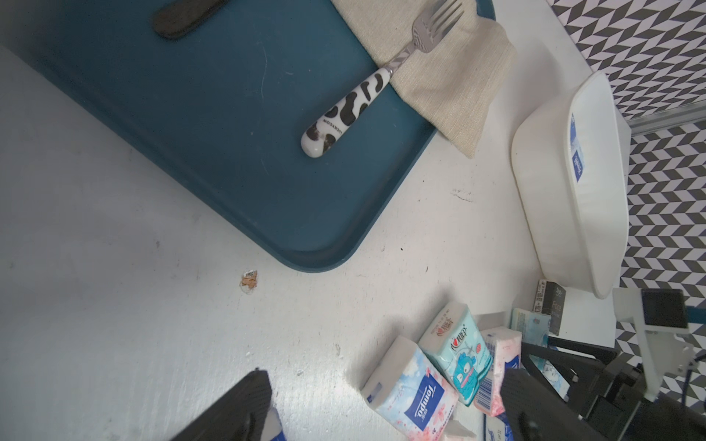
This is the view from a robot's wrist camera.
remaining fingertip advance to the cow-patterned fork? Tell me briefly.
191 millimetres along the approach axis.
Find the gripper-frame vertical offset from the pointing axis to the beige cloth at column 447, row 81. Tell me briefly.
About 100 millimetres up.
Does the TCP fall short of the beige cloth after 80 millimetres along its heading? Return a boolean.
true
you're the gripper. is the blue tray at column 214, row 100 less than 100 millimetres from your fingertips? Return a boolean.
false
In the wrist camera's image, what's the vertical gap between the cow-patterned fork and the gripper's pointing direction? Tell me briefly.
A correction of 142 millimetres up.
Does the cow-patterned fork lie left or right of the jaws? Tell me briefly.
Easy: right.
